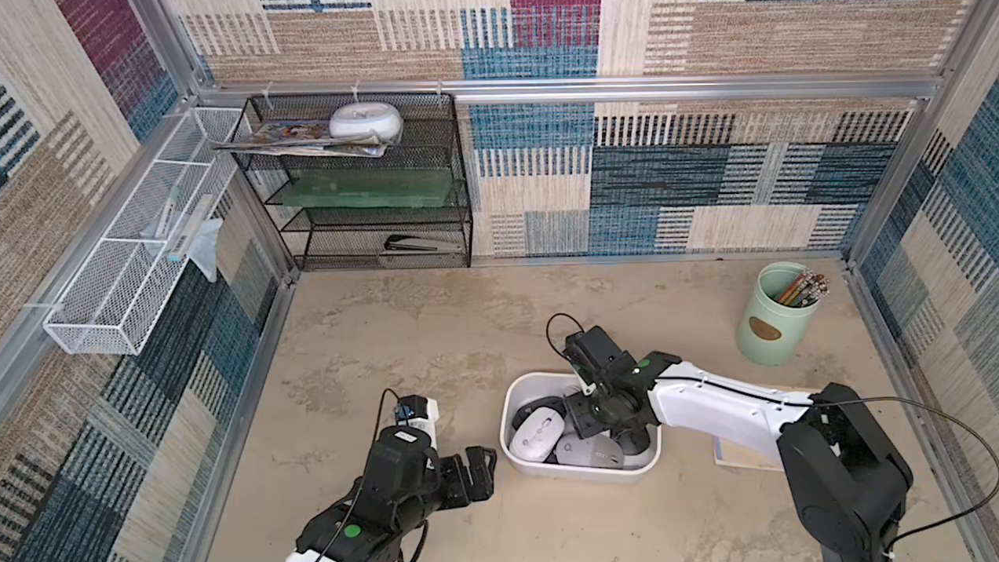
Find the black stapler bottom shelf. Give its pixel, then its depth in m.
(416, 243), 1.105 m
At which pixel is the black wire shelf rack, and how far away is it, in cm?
(330, 220), 117.1 cm
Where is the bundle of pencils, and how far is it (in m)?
(807, 288), 0.939 m
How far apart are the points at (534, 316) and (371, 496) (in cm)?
57.8
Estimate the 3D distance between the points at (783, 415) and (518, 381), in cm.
50.0
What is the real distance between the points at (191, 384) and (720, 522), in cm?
85.0
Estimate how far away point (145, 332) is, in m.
0.690
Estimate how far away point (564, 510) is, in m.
0.891
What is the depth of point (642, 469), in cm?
87.8
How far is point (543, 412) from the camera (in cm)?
93.6
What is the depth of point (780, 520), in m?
0.896
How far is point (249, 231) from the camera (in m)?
1.142
